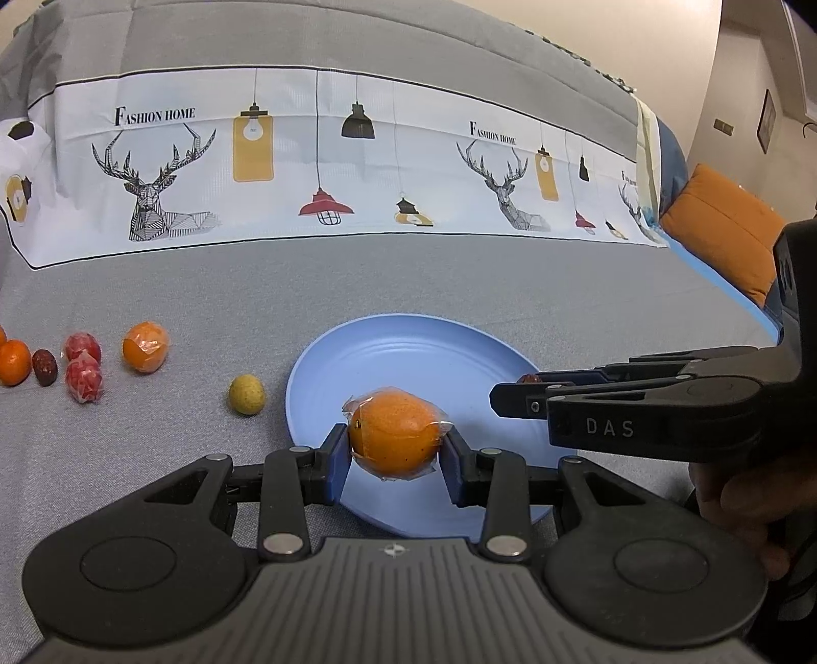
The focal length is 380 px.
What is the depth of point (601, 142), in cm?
84.7
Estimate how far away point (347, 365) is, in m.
0.29
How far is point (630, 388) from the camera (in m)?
0.13
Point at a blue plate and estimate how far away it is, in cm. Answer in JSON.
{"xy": [440, 360], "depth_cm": 31.3}
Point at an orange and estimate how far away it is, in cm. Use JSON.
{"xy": [146, 344], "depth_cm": 22.9}
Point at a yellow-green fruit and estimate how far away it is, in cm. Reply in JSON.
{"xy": [248, 397], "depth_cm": 22.9}
